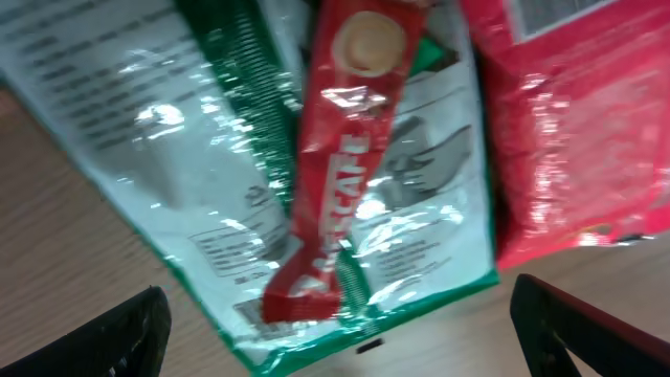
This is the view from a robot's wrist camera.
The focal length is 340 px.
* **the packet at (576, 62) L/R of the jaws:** Right.
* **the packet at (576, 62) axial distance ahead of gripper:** 0.039 meters.
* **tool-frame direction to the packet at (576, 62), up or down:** Up.
